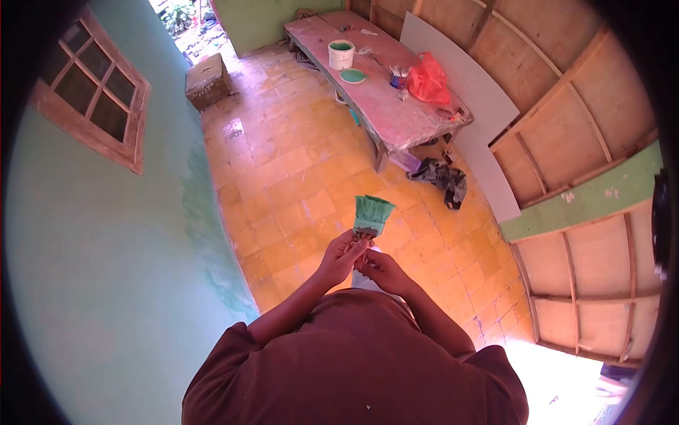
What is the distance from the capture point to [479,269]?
1.43 m

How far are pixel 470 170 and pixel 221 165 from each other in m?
2.15

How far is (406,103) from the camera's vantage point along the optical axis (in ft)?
4.07

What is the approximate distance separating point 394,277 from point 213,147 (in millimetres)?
1953

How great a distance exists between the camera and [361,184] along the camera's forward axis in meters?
1.53

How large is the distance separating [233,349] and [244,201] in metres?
1.44

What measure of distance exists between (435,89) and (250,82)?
6.013ft

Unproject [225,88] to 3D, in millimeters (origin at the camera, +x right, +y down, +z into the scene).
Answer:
(-1094, -1321, 1615)

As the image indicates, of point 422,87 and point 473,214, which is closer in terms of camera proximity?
point 422,87

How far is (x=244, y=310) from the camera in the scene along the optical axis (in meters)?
1.17

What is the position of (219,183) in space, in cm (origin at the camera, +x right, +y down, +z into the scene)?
(-99.0, -33.5, 160.7)

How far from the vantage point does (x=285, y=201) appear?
1562mm

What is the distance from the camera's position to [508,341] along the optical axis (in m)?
1.27

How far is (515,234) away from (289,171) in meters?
1.87

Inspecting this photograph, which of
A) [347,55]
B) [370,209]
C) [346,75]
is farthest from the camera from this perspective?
[346,75]

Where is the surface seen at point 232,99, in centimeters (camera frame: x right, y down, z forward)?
(-107.8, -126.7, 177.7)

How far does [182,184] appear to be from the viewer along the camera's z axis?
107.6 centimetres

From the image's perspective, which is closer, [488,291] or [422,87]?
[422,87]

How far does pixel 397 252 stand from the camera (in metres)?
1.44

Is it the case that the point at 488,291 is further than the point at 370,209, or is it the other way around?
the point at 488,291

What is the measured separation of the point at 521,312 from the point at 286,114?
280.9 cm

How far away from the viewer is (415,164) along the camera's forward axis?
1.51m

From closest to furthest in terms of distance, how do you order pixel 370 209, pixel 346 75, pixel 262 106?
1. pixel 370 209
2. pixel 346 75
3. pixel 262 106
